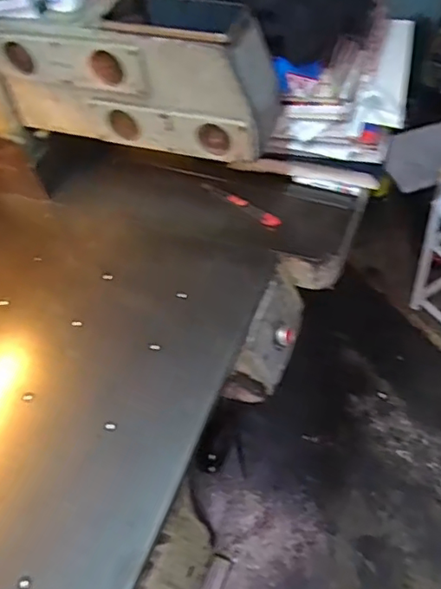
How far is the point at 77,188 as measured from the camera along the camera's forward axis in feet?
3.072

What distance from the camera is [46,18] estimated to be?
75.6 cm

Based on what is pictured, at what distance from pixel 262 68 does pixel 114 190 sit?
340 mm

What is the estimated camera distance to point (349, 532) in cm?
142.3

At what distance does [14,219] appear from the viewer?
2.948 ft

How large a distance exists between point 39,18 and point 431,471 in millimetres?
1373

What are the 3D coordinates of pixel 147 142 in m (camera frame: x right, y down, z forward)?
(-0.102, -0.214, 0.802)

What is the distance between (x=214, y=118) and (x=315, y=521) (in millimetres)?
1106

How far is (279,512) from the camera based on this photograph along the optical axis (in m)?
1.475

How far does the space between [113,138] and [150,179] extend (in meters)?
0.140

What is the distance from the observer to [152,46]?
0.680 m

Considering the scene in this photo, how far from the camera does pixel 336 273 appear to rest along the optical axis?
2.752 ft

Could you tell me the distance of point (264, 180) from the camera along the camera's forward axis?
3.021 feet

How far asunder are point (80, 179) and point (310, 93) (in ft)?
1.291

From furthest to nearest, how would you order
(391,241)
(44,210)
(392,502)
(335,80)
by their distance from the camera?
1. (391,241)
2. (392,502)
3. (44,210)
4. (335,80)

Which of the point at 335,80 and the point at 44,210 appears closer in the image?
the point at 335,80

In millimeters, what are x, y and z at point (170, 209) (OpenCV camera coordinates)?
(-84, -144, 960)

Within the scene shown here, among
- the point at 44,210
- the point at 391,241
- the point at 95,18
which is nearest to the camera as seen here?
the point at 95,18

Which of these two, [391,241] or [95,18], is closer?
[95,18]

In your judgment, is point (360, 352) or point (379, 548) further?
point (360, 352)

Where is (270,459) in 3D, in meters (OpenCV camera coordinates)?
(0.138, 0.451, 1.576)

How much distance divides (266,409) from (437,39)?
161.2 centimetres

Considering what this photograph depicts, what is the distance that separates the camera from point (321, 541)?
142.4 centimetres
